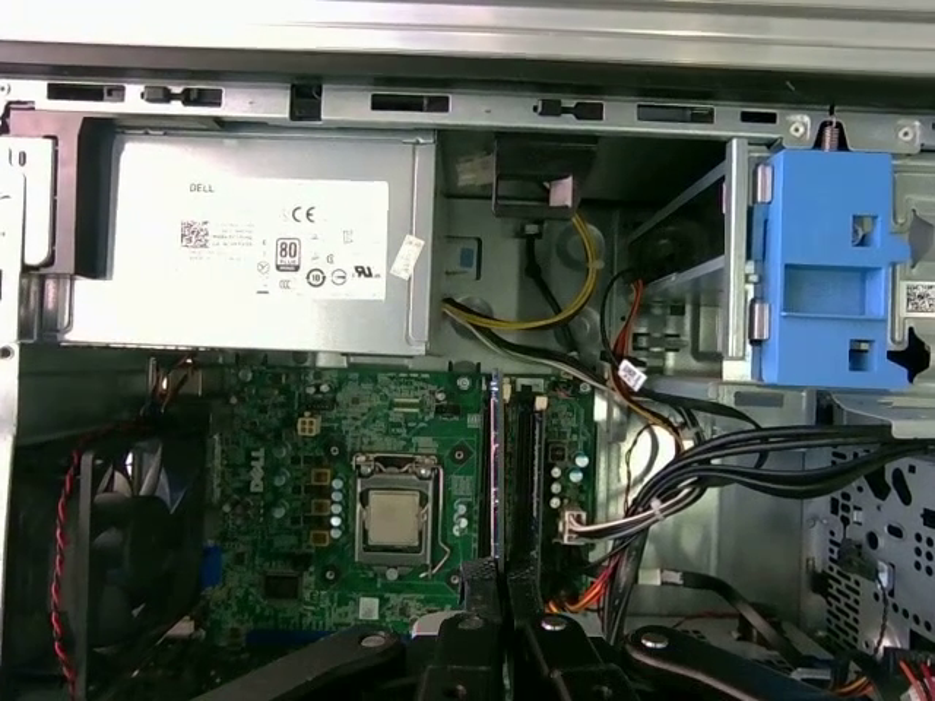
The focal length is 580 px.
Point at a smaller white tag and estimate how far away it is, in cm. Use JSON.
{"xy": [403, 263], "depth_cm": 20.7}
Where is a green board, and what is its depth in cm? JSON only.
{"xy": [287, 500], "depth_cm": 34.7}
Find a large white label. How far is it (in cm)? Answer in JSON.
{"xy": [268, 237], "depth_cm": 20.7}
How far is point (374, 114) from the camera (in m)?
0.20
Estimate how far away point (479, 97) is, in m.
0.20
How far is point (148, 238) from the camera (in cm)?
20.7
